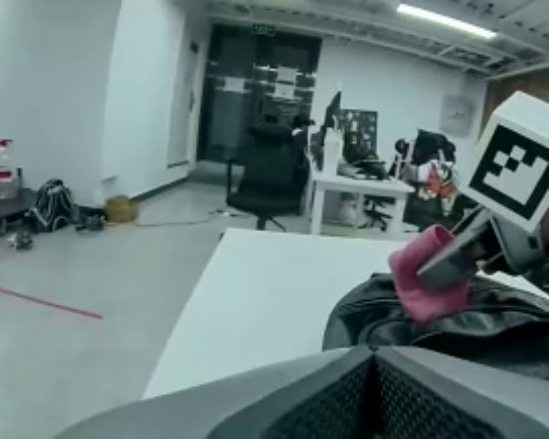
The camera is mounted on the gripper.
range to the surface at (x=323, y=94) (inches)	178.7
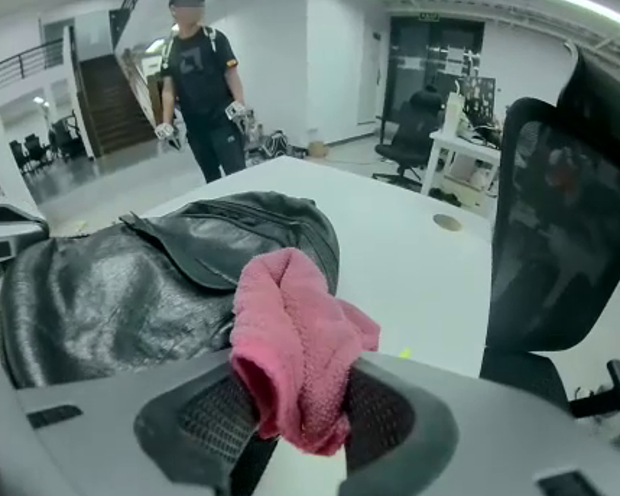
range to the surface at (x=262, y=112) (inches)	125.9
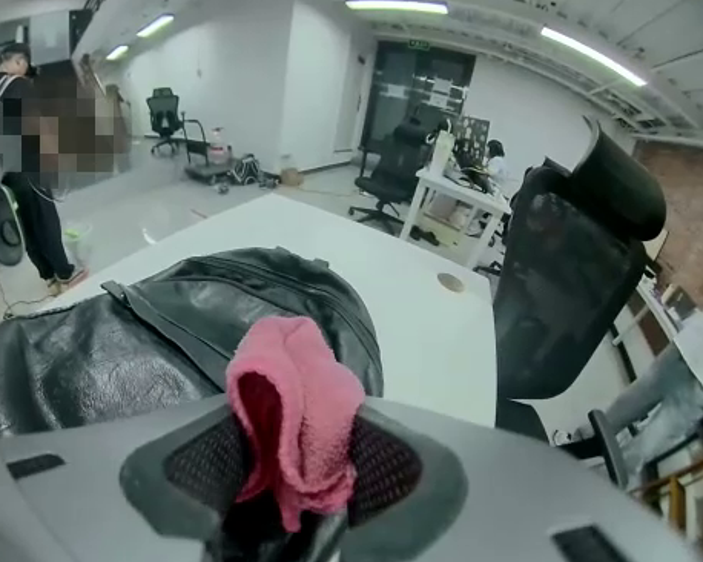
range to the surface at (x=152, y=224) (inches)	63.5
